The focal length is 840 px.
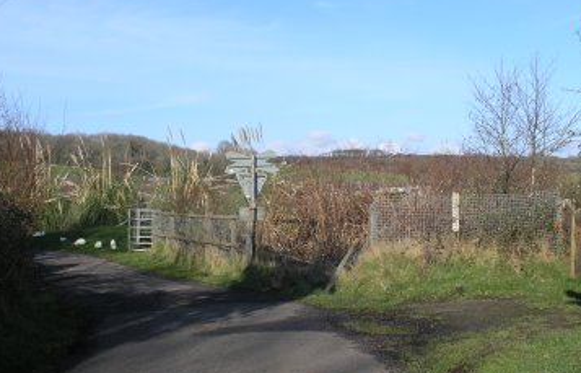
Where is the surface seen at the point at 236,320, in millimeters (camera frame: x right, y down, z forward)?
(-902, 2255, 14369)

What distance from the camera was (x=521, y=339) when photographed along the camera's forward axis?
30.5ft

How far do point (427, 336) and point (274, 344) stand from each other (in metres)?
2.08

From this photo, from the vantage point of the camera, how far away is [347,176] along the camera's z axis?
2525cm

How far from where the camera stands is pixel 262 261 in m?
21.6

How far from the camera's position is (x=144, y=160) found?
43.5 meters

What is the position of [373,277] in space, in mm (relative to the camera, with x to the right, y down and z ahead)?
(1723, 1886, 17403)

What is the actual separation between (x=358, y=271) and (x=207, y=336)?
19.7ft

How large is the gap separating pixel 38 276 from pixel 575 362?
39.4 ft

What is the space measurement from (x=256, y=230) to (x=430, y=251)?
20.1 feet

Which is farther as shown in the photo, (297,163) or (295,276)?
(297,163)

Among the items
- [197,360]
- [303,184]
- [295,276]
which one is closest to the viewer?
[197,360]

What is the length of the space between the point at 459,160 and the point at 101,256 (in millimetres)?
13722

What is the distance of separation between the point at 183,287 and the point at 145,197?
751 inches

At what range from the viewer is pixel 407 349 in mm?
10611

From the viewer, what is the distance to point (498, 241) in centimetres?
1809

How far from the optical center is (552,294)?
1440cm

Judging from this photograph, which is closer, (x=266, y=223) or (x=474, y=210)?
(x=474, y=210)

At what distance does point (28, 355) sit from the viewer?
10.9 meters

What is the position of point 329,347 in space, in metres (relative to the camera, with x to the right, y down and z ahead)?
(0.52, 2.12, 11.14)

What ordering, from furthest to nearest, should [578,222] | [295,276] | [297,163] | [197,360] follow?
[297,163] > [295,276] > [578,222] > [197,360]

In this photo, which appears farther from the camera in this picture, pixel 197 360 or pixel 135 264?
pixel 135 264

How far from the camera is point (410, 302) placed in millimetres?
15453
